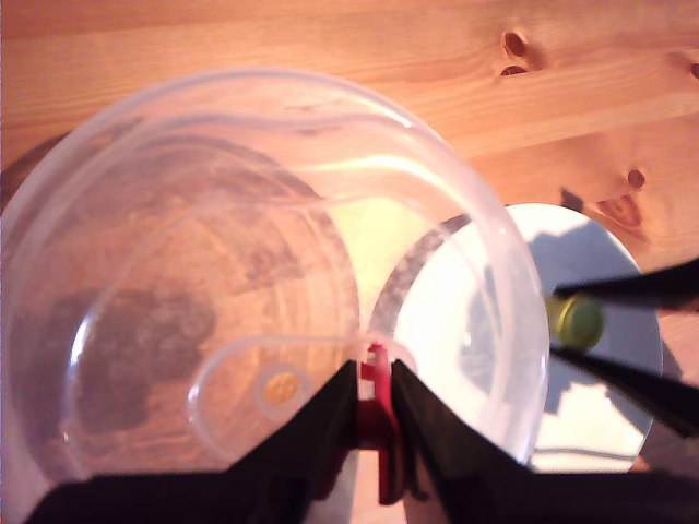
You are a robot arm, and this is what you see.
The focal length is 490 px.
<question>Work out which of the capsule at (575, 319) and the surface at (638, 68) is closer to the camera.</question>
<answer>The capsule at (575, 319) and the surface at (638, 68) differ in depth, and the closer of them is the capsule at (575, 319).</answer>
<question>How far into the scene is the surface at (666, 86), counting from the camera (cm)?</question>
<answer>From where the picture was taken, the surface at (666, 86) is about 36.7 cm away.</answer>
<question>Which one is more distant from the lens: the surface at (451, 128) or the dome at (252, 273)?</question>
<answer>Of the surface at (451, 128) and the dome at (252, 273), the one farther from the camera is the surface at (451, 128).</answer>
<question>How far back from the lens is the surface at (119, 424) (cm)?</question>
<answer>Relative to the camera, the surface at (119, 424) sits at a depth of 24.0 cm.</answer>
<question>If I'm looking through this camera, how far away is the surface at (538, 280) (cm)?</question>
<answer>Relative to the camera, the surface at (538, 280) sits at a depth of 31.5 cm.</answer>
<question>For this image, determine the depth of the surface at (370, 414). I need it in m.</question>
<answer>In camera coordinates, the surface at (370, 414) has a depth of 0.113 m.</answer>
